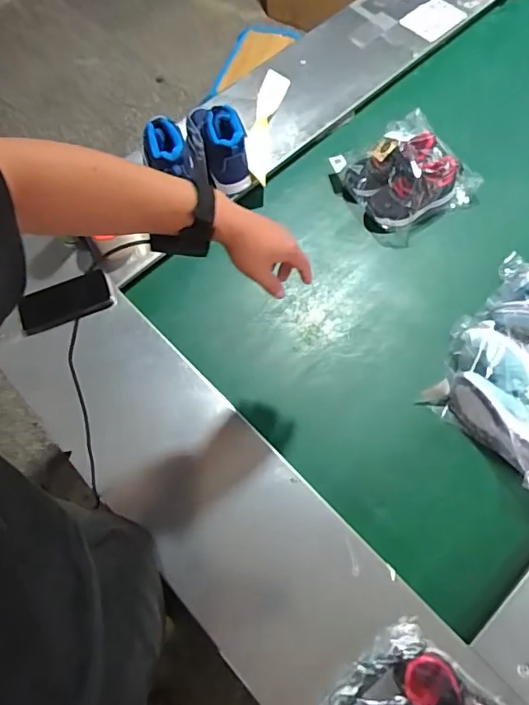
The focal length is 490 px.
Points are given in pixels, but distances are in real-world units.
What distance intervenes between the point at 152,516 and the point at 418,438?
0.44m

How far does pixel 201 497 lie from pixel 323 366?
0.993 ft

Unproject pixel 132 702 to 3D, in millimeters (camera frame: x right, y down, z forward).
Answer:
(-120, 317, 447)

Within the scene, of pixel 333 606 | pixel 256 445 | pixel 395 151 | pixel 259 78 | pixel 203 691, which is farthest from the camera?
pixel 203 691

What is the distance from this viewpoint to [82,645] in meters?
0.39

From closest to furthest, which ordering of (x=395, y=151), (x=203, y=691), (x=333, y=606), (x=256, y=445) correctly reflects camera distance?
(x=333, y=606) < (x=256, y=445) < (x=395, y=151) < (x=203, y=691)

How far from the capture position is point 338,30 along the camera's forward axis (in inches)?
45.14

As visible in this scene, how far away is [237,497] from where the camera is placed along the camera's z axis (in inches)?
29.75

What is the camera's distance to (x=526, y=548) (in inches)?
27.95

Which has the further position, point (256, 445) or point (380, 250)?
point (380, 250)

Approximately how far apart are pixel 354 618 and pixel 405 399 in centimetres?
34.5

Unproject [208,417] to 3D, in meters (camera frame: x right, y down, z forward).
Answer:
(-0.091, 0.104, 0.794)

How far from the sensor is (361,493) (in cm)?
78.3

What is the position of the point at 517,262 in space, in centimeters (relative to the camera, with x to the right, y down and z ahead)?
(46.6, -16.6, 90.5)

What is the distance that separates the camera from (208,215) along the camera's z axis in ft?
1.67

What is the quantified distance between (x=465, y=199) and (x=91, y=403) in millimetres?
797

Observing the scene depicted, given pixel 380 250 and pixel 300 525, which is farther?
pixel 380 250

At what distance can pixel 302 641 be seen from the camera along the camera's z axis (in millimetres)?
671

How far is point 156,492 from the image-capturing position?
769mm

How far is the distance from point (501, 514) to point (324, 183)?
0.70 meters

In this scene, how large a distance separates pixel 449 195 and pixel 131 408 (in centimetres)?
71.8

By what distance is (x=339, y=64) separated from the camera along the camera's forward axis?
3.663ft

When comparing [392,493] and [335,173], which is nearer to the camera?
[392,493]
